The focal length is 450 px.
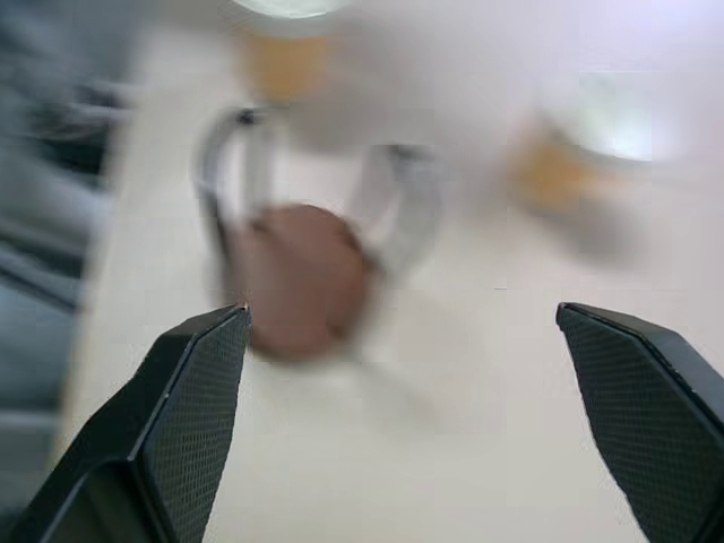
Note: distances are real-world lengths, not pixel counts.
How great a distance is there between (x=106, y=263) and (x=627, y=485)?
0.882ft

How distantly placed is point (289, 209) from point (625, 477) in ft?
0.794

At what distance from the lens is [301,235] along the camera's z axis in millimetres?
284

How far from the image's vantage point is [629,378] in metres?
0.077

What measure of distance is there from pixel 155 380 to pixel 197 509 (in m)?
0.023

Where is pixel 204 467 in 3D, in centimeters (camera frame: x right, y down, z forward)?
(-2.5, 3.3, 7.4)

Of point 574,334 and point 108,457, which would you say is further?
point 574,334

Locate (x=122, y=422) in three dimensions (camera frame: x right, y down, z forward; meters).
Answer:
(-0.032, 0.021, 0.060)

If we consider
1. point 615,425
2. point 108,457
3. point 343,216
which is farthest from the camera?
point 343,216

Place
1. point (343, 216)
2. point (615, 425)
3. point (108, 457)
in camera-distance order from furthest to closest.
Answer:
point (343, 216), point (615, 425), point (108, 457)

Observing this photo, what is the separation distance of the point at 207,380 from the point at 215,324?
12 mm

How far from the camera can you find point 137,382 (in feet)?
0.220

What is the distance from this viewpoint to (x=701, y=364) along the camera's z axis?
0.069 metres

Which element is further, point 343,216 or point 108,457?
point 343,216

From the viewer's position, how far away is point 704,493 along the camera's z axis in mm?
62

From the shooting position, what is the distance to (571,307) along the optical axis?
0.331 ft

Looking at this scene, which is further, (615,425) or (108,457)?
(615,425)

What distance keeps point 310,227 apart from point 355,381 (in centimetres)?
10.0

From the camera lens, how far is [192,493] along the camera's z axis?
6.9 centimetres

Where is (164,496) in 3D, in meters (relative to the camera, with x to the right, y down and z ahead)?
(-0.026, 0.031, 0.061)

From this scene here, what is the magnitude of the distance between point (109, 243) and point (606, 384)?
26.7cm

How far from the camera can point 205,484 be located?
74 mm

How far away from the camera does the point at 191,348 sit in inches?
2.88
